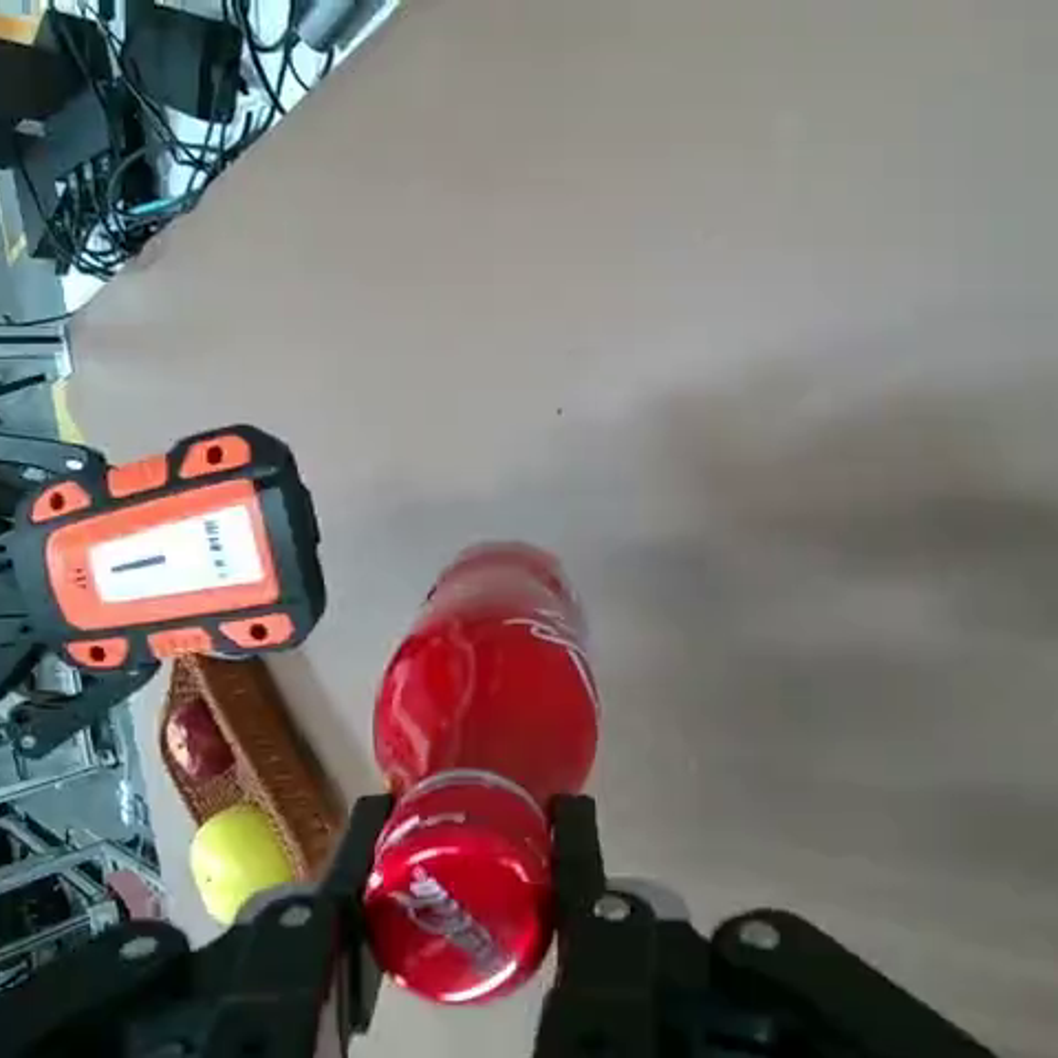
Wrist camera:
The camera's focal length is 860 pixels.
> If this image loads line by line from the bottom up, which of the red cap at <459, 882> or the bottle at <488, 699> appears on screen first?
the red cap
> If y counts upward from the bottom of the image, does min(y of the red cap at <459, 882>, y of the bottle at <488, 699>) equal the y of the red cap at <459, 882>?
yes
